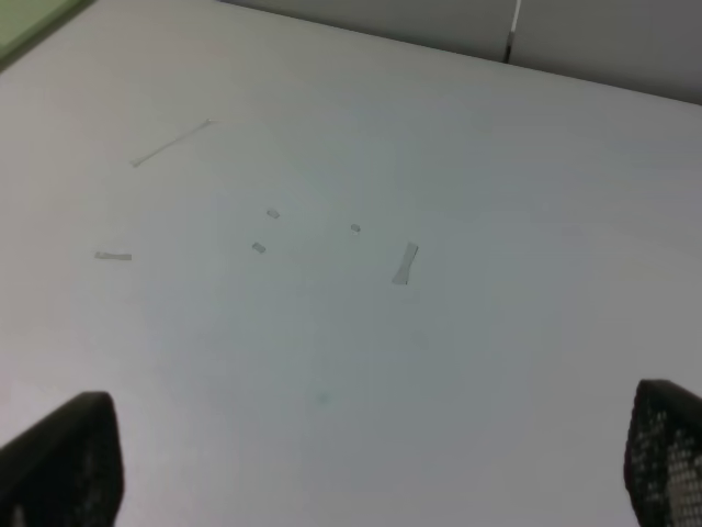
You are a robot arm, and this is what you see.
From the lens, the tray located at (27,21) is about 67.9 cm away.
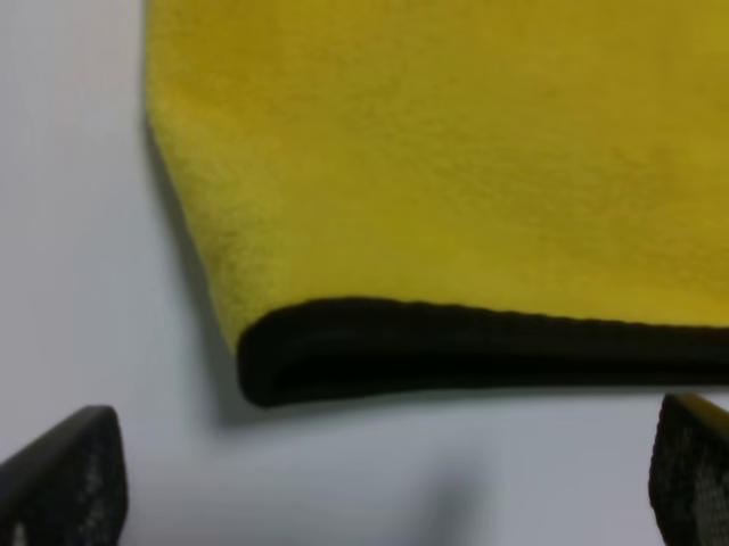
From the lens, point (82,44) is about 15.0 cm away.
